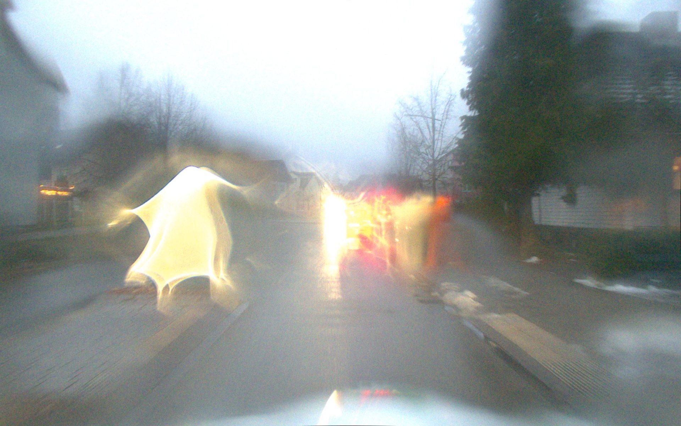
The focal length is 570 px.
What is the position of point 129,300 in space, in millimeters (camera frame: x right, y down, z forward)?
(-3355, 1336, 8857)

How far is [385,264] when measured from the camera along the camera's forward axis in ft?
54.8

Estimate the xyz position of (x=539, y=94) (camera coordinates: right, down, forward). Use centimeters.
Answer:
(522, -295, 1547)

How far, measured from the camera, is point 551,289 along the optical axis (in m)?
10.8

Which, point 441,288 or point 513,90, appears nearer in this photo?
point 441,288

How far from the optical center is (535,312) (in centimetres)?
856

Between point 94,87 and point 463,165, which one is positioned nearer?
point 463,165

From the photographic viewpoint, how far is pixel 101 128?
80.6 feet

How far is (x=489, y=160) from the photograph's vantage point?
15.7 meters

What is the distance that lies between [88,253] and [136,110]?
8.79 meters

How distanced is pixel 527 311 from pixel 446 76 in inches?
423

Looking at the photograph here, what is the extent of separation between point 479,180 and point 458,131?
1.58 metres

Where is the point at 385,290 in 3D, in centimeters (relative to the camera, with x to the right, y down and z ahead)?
(74, 145, 1082)

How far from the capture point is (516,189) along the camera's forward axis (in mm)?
18526

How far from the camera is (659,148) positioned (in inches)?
479

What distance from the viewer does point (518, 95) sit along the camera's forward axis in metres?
15.6

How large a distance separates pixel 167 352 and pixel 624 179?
15131 millimetres

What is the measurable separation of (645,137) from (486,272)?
446 cm

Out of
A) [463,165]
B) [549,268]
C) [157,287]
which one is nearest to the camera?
[157,287]

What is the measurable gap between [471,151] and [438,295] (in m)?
7.37

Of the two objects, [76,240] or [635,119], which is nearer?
[635,119]

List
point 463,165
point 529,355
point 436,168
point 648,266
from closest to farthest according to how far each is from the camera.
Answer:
point 529,355
point 648,266
point 463,165
point 436,168

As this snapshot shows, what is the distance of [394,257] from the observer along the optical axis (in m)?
19.2
